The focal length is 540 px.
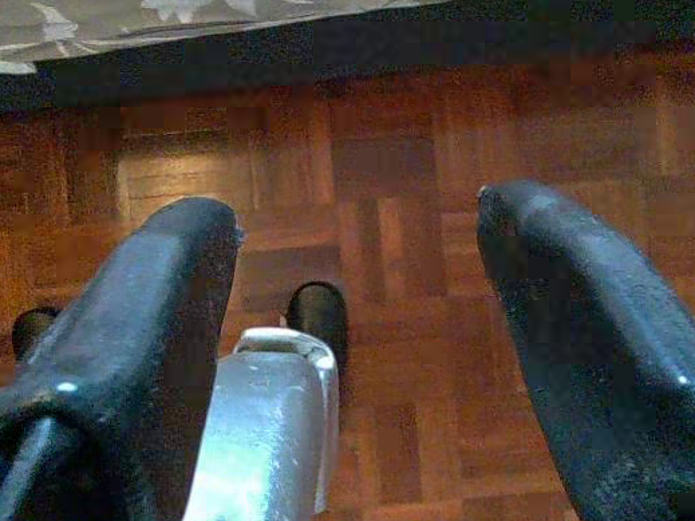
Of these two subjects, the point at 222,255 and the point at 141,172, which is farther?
the point at 141,172

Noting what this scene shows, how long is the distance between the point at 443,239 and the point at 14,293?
54.6cm

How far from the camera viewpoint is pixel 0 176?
668 mm

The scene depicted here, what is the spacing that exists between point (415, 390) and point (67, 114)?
555 mm

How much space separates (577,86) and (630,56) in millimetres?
76

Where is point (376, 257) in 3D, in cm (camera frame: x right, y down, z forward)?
(3.6, -0.3, 67.3)

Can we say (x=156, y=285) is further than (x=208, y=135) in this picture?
No

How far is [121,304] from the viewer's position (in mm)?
62

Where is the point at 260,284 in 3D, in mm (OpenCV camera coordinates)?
(-111, 30, 678)

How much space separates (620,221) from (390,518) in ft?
1.582

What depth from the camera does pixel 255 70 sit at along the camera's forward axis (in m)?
0.628

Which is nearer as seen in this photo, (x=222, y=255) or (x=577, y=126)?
(x=222, y=255)

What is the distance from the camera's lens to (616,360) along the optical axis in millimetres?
60

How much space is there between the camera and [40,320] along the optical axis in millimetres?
639

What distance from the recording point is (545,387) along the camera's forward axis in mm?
77

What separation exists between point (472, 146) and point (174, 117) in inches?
14.60

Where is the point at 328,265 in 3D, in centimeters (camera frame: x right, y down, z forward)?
(-2.5, 0.7, 67.5)

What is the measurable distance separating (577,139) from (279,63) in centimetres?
38.3

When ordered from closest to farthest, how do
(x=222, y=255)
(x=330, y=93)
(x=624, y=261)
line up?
(x=624, y=261) → (x=222, y=255) → (x=330, y=93)

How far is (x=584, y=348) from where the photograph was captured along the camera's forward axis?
6.6 cm

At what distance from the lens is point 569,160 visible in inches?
26.40

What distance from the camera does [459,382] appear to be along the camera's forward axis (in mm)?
674

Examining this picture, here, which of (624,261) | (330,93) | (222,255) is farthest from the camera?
(330,93)
